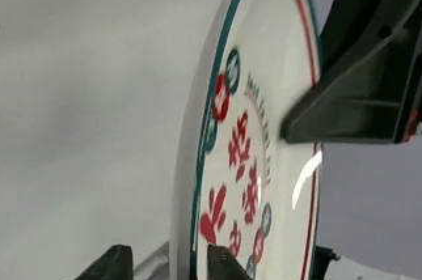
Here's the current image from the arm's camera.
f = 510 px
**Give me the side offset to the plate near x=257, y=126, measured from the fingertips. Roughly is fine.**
It comes to 4 cm to the right.

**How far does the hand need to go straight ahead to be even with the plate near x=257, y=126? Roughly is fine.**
10 cm forward.

